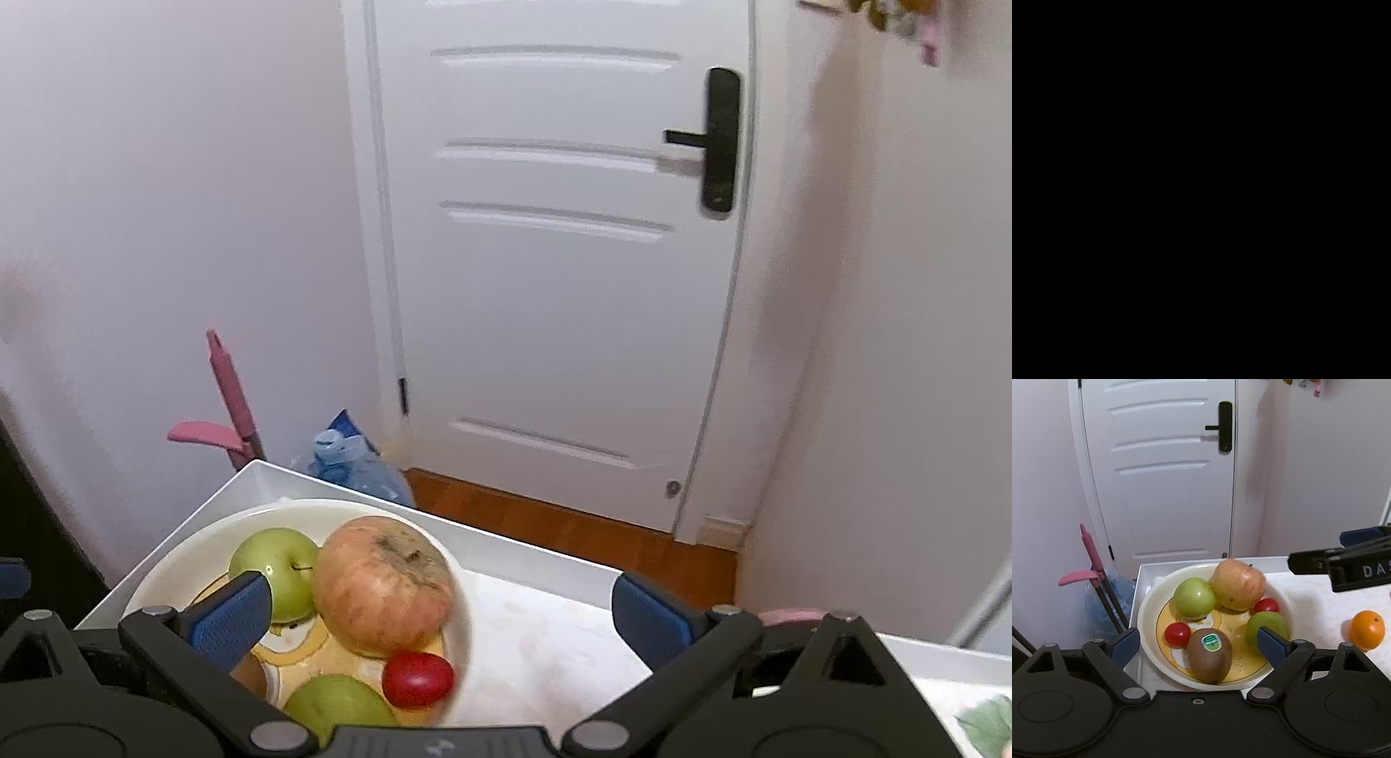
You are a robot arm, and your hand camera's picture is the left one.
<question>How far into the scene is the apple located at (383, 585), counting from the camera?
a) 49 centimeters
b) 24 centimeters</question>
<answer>b</answer>
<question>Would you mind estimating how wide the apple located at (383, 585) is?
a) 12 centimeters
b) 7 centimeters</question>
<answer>b</answer>
